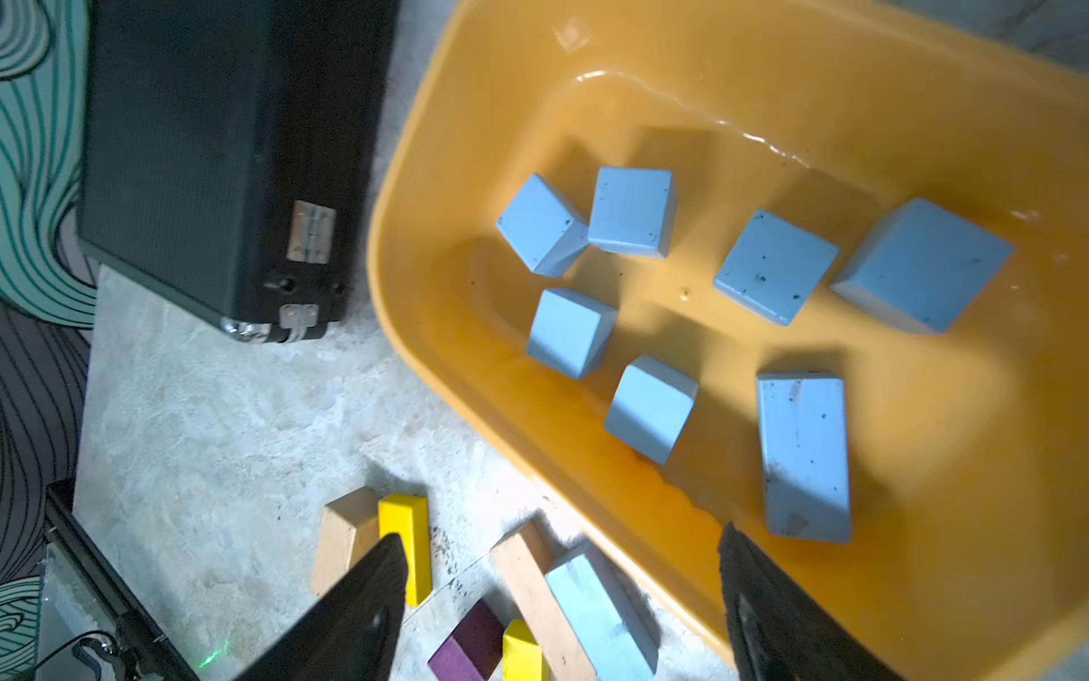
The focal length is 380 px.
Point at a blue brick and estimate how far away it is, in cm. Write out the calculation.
Pixel: (803, 415)
Edges: (799, 373), (810, 539)
Size in pixels = sqrt((810 - 799)^2 + (539 - 373)^2) = 166 px
True size ≈ 6.2 cm
Depth = focal length * true size / size in pixels = 380 * 6.2 / 166 = 14.2 cm
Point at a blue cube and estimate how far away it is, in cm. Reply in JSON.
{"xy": [633, 214], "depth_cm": 15.5}
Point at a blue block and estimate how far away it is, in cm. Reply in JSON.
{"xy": [777, 263], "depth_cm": 13.6}
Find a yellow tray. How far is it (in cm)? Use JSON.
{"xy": [811, 109], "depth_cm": 13.8}
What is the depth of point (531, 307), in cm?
20.7
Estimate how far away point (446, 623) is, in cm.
24.7
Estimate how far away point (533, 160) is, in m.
0.203
